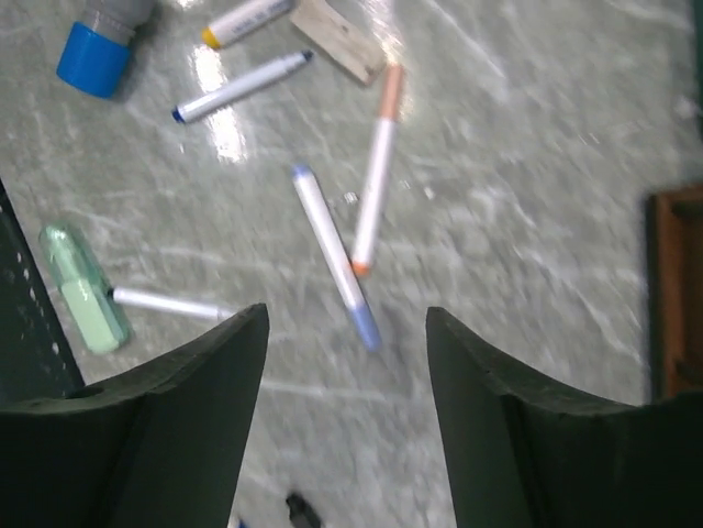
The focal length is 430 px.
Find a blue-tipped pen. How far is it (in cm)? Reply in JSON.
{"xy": [333, 251], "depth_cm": 26.7}
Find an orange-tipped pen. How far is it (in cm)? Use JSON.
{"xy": [377, 165], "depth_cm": 25.8}
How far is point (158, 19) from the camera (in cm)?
24.6
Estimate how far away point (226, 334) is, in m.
0.112
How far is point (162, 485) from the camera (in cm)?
7.2
